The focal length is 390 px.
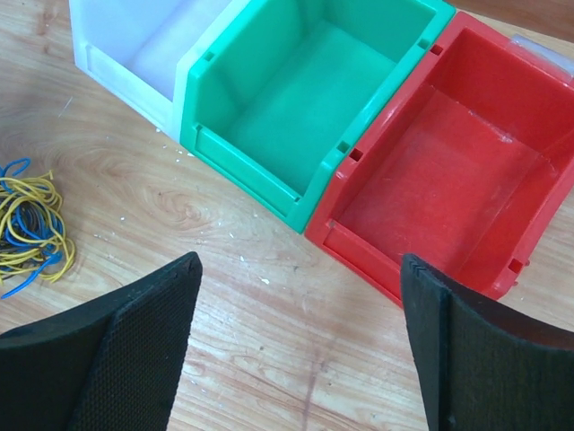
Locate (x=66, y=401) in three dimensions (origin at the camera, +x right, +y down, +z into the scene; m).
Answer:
(-0.040, 0.034, 0.073)

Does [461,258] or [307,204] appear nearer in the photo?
[307,204]

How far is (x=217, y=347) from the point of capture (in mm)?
302

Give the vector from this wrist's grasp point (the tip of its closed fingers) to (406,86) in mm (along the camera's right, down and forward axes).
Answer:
(71, -101, 90)

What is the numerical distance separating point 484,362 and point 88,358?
79 millimetres

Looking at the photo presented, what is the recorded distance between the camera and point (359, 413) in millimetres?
277

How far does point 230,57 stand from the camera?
27.2 centimetres

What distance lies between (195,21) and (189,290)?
1.014 feet

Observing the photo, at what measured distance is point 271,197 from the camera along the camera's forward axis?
281 millimetres

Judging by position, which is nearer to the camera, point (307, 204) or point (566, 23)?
point (307, 204)

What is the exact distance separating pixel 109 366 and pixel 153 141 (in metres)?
0.29

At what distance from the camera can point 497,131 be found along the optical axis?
0.987 feet

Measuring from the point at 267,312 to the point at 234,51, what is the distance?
19.3cm

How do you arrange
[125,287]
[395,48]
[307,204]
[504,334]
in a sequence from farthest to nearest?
[395,48]
[307,204]
[125,287]
[504,334]

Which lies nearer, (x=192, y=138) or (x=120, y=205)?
(x=192, y=138)

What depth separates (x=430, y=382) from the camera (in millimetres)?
109

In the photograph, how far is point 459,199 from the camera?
11.61 inches

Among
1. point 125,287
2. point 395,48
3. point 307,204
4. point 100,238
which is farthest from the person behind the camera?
point 100,238

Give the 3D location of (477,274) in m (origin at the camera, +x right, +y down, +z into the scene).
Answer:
(0.126, 0.039, 0.245)

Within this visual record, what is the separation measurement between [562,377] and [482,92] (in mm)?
278

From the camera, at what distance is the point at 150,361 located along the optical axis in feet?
0.35

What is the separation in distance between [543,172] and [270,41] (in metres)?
0.22

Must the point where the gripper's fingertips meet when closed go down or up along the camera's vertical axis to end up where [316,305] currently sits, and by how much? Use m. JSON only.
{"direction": "down", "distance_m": 0.051}

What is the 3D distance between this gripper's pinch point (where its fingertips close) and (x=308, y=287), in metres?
0.16

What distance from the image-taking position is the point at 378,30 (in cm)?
30.3

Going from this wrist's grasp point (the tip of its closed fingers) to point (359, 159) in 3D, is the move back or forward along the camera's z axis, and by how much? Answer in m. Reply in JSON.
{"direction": "forward", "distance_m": 0.094}

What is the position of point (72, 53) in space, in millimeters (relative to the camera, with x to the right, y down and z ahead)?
(-202, -153, 376)
